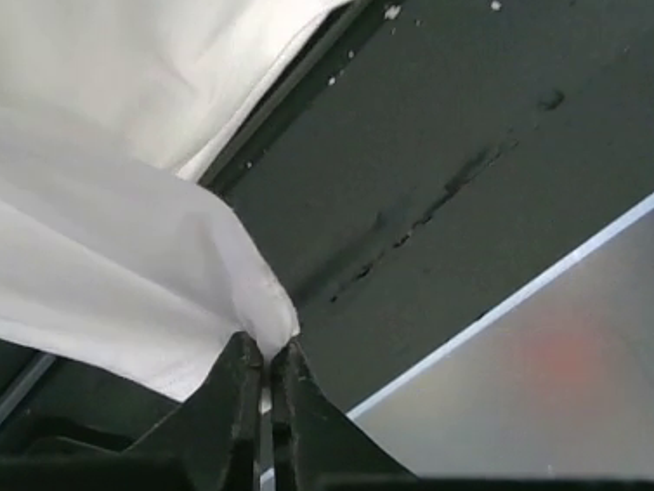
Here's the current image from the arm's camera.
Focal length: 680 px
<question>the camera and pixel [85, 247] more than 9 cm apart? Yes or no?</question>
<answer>yes</answer>
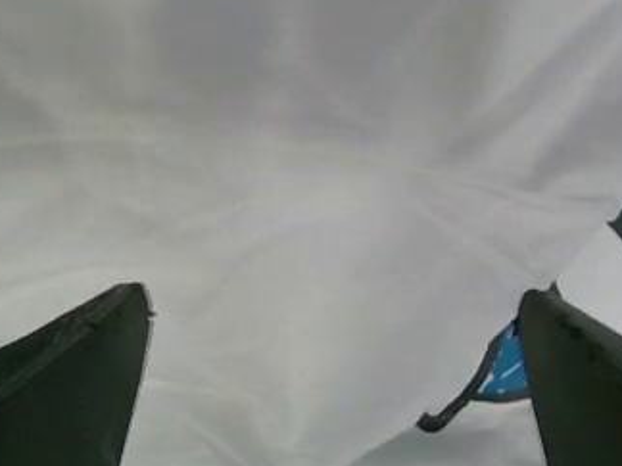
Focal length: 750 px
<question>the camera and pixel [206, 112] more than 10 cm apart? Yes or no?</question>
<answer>yes</answer>
